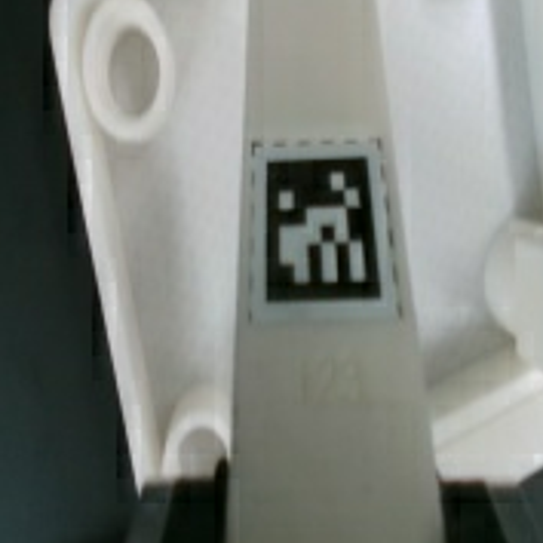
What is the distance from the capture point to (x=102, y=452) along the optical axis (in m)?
0.236

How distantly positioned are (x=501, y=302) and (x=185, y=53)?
0.165m

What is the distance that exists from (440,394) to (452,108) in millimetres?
79

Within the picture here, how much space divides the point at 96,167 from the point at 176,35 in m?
0.050

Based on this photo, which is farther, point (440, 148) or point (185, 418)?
point (440, 148)

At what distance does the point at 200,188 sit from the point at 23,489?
11.5 cm

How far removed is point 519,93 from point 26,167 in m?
0.235

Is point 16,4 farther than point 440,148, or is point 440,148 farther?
point 440,148

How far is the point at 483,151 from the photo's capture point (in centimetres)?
23.7

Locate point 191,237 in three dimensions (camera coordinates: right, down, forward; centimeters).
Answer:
(-3.7, -0.9, 22.9)

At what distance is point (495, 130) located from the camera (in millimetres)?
237

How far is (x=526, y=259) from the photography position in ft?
0.705

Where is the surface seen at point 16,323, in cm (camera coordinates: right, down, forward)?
(-11.6, 1.3, 22.7)

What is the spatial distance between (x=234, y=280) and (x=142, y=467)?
0.062 m

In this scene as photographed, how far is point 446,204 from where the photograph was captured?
0.239 meters

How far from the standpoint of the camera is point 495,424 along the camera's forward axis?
0.224 metres

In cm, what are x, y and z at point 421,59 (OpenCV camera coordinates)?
(7.3, -5.8, 23.3)

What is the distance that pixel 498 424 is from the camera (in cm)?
22.4

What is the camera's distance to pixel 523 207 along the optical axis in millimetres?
240

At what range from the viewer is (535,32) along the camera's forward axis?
22.8 cm
